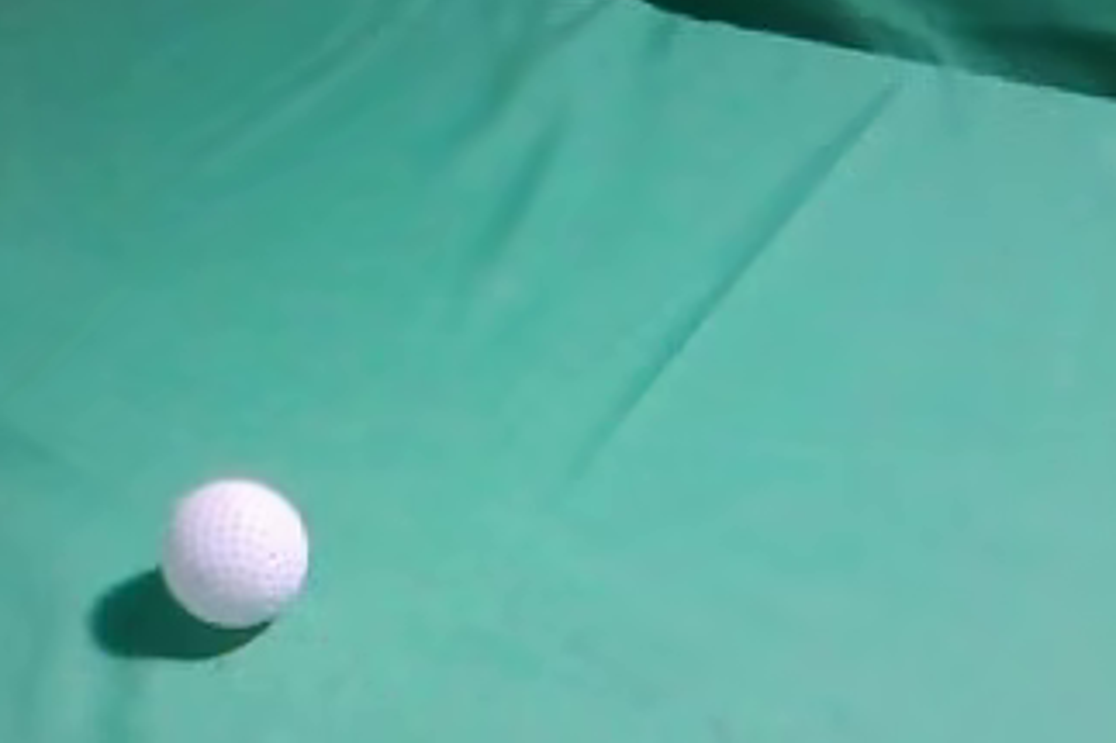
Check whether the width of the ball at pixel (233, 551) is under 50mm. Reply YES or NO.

YES

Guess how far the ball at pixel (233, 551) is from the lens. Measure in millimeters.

440

